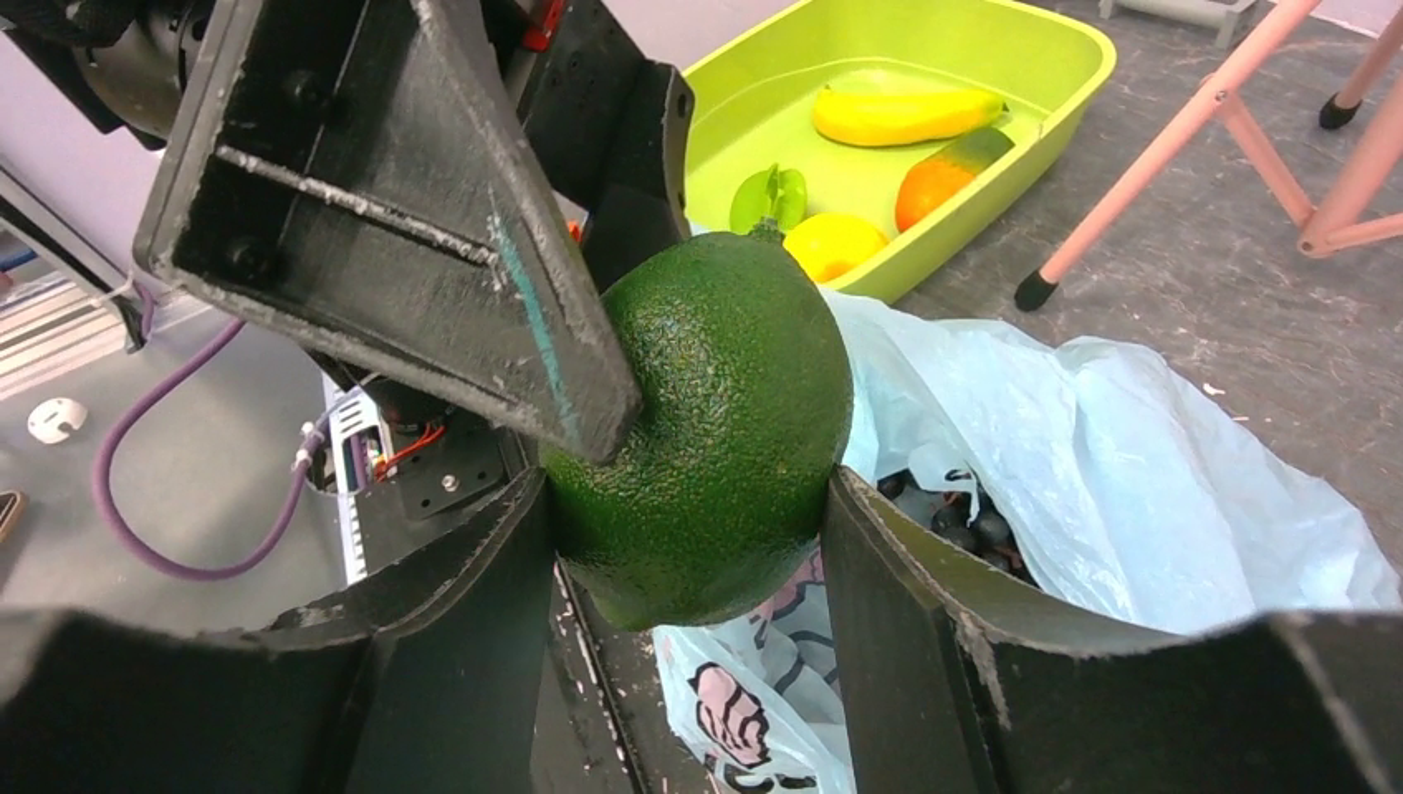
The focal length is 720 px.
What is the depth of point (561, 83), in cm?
18.9
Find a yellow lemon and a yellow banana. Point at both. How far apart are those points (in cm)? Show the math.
Yellow lemon: at (834, 240), depth ≈ 45.3 cm
Yellow banana: at (859, 119), depth ≈ 58.8 cm
Offset across the image ≈ 13.8 cm
Depth offset = 58.8 − 45.3 = 13.5 cm
Total distance = √(offset across the image² + depth offset²) = √(13.8² + 13.5²) = 19.3 cm
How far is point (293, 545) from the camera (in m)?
0.479
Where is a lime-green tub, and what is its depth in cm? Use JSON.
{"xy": [879, 45], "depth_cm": 64.8}
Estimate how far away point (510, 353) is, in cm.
11.4
